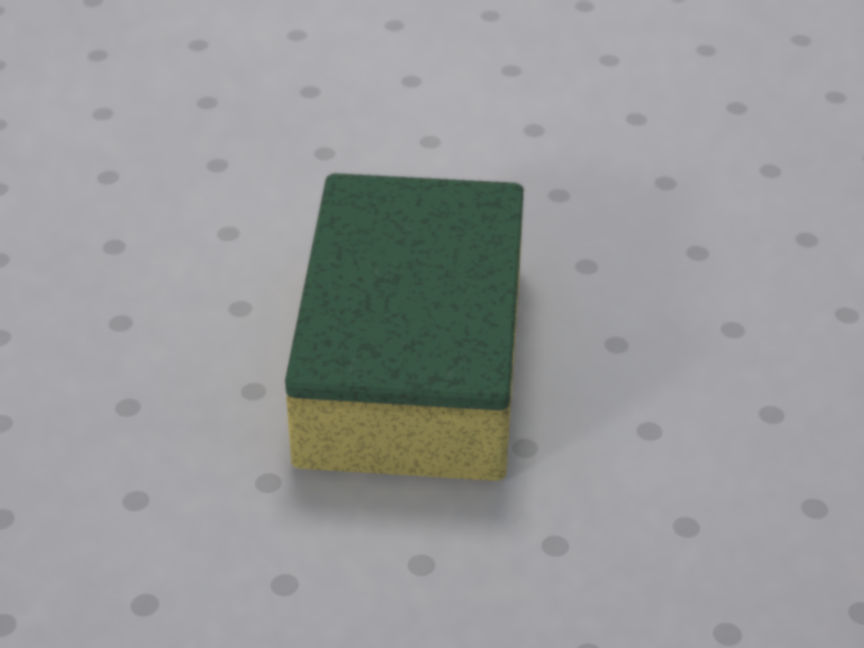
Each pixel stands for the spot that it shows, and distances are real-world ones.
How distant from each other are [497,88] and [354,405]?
19.1 cm

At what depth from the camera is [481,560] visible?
0.467m

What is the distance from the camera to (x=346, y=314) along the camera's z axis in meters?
0.487

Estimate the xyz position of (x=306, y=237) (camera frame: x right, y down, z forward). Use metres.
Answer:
(-0.040, -0.028, 0.565)

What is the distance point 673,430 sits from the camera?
19.79 inches

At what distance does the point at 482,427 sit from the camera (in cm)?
47.2

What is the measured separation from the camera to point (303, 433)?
479 millimetres

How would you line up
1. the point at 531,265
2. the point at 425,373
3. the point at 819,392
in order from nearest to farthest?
the point at 425,373
the point at 819,392
the point at 531,265

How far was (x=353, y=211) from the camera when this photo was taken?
0.520m

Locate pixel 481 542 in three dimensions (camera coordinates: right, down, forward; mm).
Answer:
(13, 58, 472)

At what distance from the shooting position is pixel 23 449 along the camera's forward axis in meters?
0.496

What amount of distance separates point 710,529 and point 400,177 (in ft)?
0.465

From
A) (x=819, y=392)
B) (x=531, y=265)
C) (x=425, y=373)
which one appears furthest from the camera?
(x=531, y=265)

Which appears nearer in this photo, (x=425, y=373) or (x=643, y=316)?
(x=425, y=373)

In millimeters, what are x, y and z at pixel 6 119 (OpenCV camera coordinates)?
(-147, -71, 611)

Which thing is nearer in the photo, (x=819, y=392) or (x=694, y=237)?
(x=819, y=392)

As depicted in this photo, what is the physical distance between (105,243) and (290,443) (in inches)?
4.61

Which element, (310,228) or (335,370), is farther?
(310,228)

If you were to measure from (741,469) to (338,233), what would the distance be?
0.436 feet

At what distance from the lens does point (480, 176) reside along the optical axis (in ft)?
1.929

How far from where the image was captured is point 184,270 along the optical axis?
55.3 cm

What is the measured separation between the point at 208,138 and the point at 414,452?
17.3cm

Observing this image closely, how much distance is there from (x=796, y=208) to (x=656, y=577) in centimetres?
16.5
